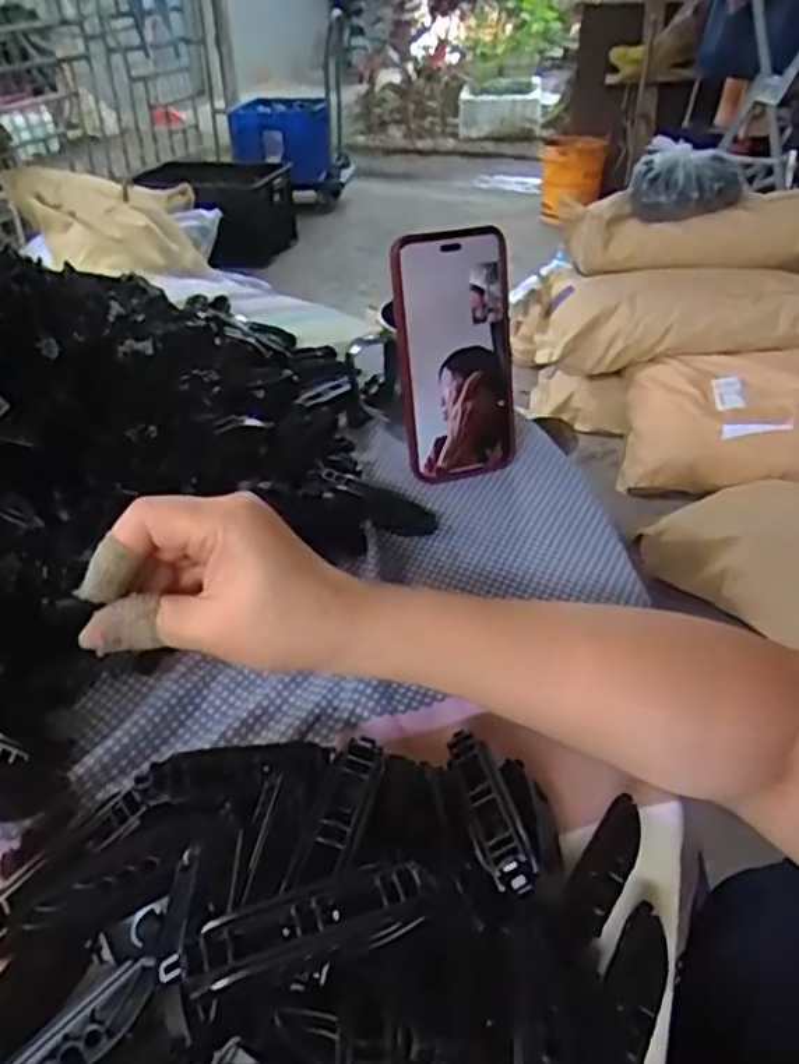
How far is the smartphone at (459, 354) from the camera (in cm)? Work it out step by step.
Opposite edges: (446, 231), (462, 477)
True size across the view ≈ 16.1 cm
Apparent size = √((462 - 446)² + (477 - 231)²) = 247 px
Focal length ≈ 790 px
Distance = focal length × true size / apparent size = 790 × 16.1 / 247 = 51.5 cm
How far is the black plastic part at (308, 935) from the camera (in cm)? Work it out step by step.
Opposite edges: (180, 972), (437, 887)
True size across the view ≈ 8.1 cm
Apparent size = √((437 - 180)² + (972 - 887)²) = 271 px
Distance = focal length × true size / apparent size = 790 × 8.1 / 271 = 23.6 cm
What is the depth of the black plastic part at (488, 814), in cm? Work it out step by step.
Opposite edges: (457, 733), (524, 895)
True size across the view ≈ 6.8 cm
Apparent size = √((524 - 457)² + (895 - 733)²) = 175 px
Distance = focal length × true size / apparent size = 790 × 6.8 / 175 = 30.7 cm
